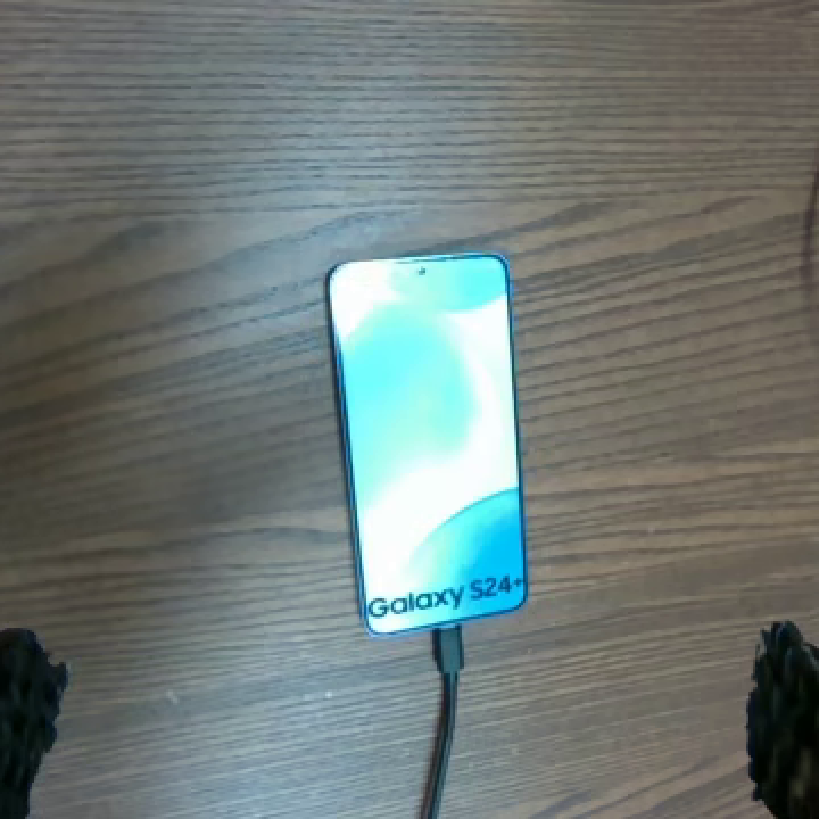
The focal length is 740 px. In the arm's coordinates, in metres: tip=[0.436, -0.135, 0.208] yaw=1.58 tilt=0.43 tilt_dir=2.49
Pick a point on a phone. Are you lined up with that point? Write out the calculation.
Phone: pixel (417, 308)
Spot straight below the gripper: (266, 429)
Offset right in the picture ~ 0.060 m
Offset up in the picture ~ 0.049 m
Picture right, in the arm's axes = (cos(yaw), sin(yaw)) = (cos(1.58), sin(1.58)) = (-0.009, 1.000)
Picture up, in the arm's axes = (-sin(yaw), cos(yaw)) = (-1.000, -0.009)
Move = offset right * picture right + offset up * picture up = 0.060 * (-0.009, 1.000) + 0.049 * (-1.000, -0.009) = (-0.050, 0.060) m
New position = tip + move = (0.436, -0.135) + (-0.050, 0.060) = (0.386, -0.075) m
Length of the move = sqrt((-0.050)**2 + 0.060**2) = 0.078 m
Lined up (within 0.02 m)? 0.078 >= 0.02, so no
